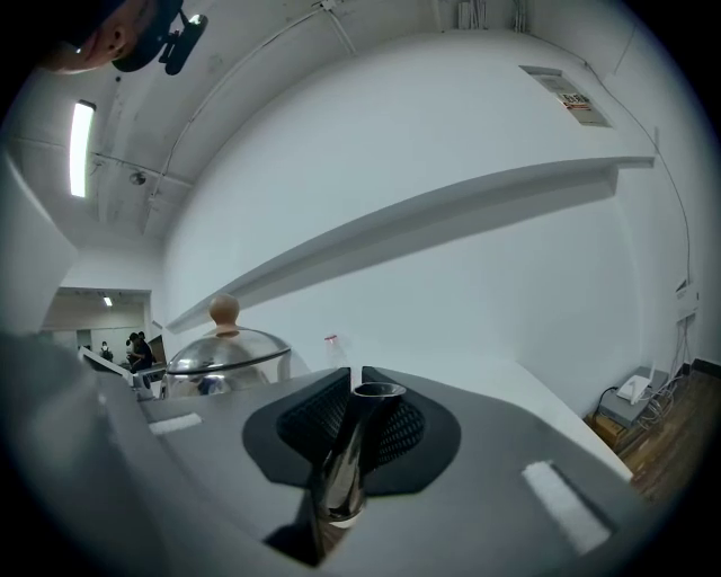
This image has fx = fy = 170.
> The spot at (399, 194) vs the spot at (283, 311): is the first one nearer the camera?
yes
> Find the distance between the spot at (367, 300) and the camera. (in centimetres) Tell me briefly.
The scene depth at the spot at (367, 300) is 74.2 centimeters.
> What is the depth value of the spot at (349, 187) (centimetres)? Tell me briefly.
The depth of the spot at (349, 187) is 60.3 centimeters.
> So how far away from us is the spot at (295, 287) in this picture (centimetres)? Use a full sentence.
The range from the camera to the spot at (295, 287) is 88.4 centimeters.
